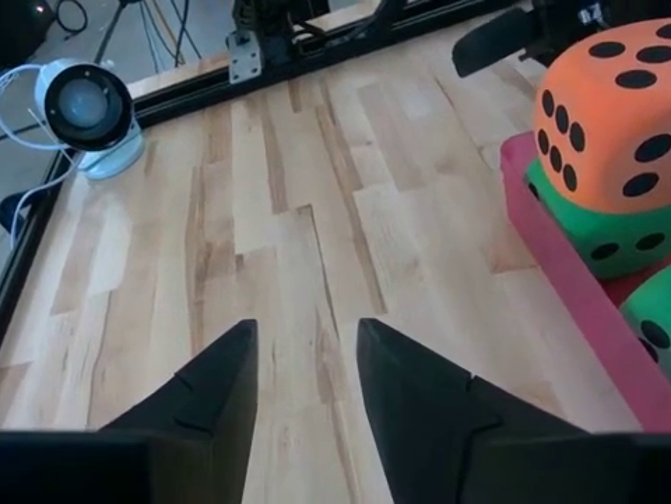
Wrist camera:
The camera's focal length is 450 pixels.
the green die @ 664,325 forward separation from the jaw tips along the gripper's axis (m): 0.099
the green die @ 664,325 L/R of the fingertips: right
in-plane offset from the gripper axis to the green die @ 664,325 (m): right 0.184, then down 0.052
